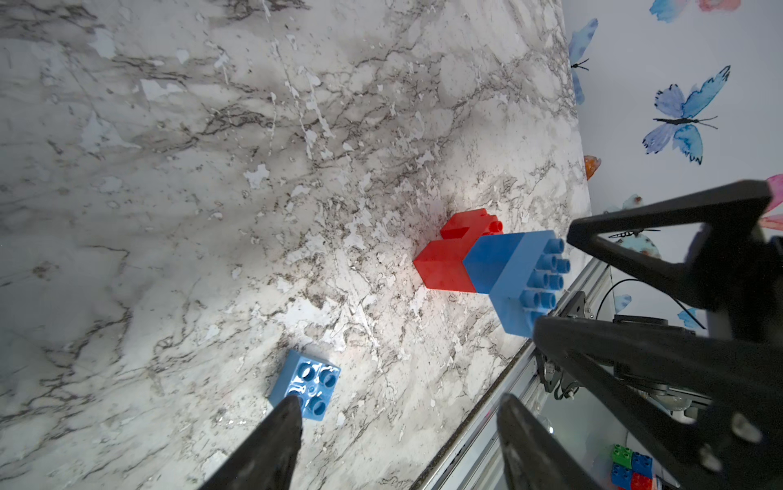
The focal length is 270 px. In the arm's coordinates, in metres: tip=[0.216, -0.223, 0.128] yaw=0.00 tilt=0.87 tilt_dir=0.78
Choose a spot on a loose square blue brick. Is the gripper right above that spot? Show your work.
Loose square blue brick: pixel (307, 384)
Where the gripper would land: (282, 344)
Error right in the image ≈ 0.010 m
Error up in the image ≈ -0.022 m
Image right, in the arm's axes = (cos(yaw), sin(yaw)) = (cos(0.00), sin(0.00)) = (1.000, 0.000)
Image up, in the arm's axes = (-sin(yaw), cos(yaw)) = (0.000, 1.000)
Move = error right × image right + error up × image up = 0.010 × (1.000, 0.000) + (-0.022) × (0.000, 1.000) = (0.010, -0.022) m
Goal = tip + move = (0.216, -0.223) + (0.010, -0.022) = (0.226, -0.245) m
Distance to move = √(0.010² + (-0.022)²) = 0.024 m
Lined up (within 0.02 m)? 0.024 ≥ 0.02, so no
